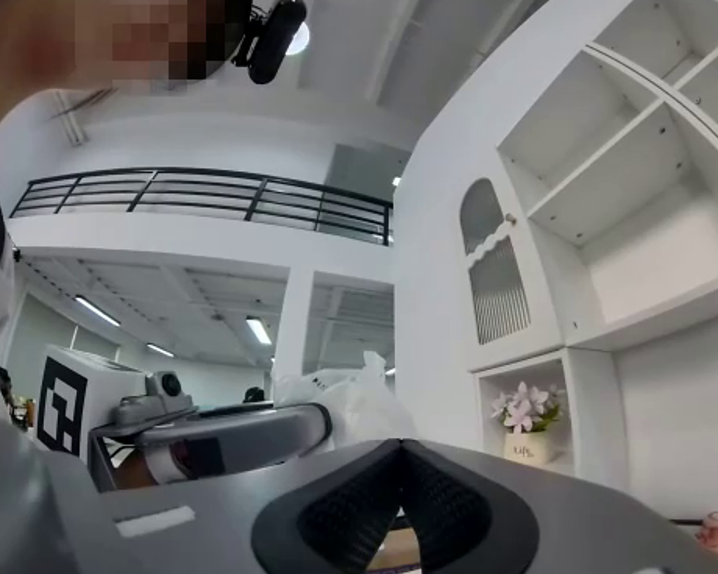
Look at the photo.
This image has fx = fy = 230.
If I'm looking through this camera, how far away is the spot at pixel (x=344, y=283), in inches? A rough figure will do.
That's 90 in.
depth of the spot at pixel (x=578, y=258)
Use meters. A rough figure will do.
It's about 0.48 m away.
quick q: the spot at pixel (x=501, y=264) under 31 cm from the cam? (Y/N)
N.
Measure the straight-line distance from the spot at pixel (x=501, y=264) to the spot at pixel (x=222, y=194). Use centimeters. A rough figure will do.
The distance is about 312 cm.
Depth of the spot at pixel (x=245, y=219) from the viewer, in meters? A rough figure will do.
Roughly 2.47 m from the viewpoint.
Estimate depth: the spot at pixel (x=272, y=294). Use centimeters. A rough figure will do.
Roughly 303 cm.
